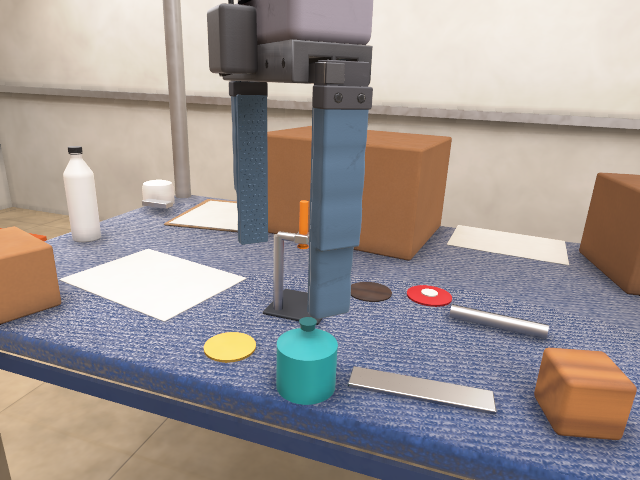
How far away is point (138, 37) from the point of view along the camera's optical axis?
339.9cm

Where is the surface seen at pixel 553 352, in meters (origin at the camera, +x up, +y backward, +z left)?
(-0.163, -0.663, -0.338)

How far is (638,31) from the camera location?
2459mm

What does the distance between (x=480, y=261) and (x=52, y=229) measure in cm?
364.8

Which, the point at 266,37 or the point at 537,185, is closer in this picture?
the point at 266,37

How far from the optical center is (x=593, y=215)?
4.189ft

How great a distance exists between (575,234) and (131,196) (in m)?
3.359

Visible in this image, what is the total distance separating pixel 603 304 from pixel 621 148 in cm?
207.3

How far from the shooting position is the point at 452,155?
2948mm

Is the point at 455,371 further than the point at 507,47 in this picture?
No

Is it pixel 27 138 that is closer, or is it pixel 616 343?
pixel 616 343

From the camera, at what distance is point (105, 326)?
2.808 feet

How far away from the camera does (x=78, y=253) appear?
1.197 metres

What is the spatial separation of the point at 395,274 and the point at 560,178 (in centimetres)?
213.6

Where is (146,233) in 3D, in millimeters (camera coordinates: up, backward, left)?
(19, -1369, 520)

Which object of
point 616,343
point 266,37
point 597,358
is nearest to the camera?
point 266,37

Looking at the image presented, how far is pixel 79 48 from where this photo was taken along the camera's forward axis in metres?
3.587

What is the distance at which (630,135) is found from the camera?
261.1cm

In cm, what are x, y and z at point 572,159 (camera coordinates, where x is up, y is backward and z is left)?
(48.2, -274.0, -151.3)

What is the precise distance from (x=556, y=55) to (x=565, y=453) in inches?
103.19

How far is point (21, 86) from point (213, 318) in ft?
13.150

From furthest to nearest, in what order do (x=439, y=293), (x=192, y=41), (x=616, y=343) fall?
(x=192, y=41)
(x=439, y=293)
(x=616, y=343)

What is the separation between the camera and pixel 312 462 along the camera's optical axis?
5.121ft
